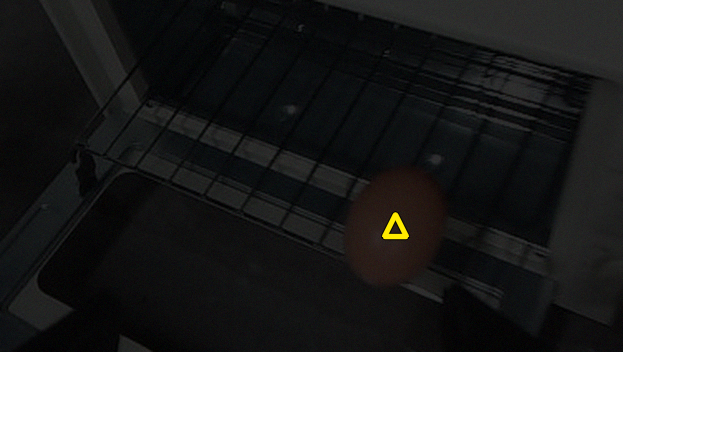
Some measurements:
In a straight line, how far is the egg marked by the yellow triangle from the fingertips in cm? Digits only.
23.0
